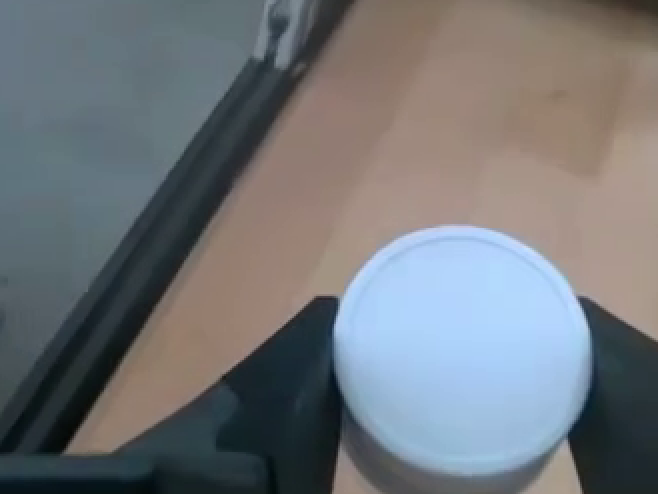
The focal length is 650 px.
The white pill bottle seen at (461,351) sits 0.081 m from the camera.
The camera is separated from the spot at (319,259) by 0.253 m.
Measured from the camera, the spot at (441,117) is 0.278 m away.
From the lens, the spot at (563,327) is about 0.086 m away.
From the lens, the spot at (343,155) is about 0.274 m away.
Straight-line distance, the spot at (373,241) to the white pill bottle seen at (461,351): 0.174 m.
The camera sees the spot at (421,481) at a depth of 0.080 m.
The spot at (373,241) sits 0.254 m from the camera.
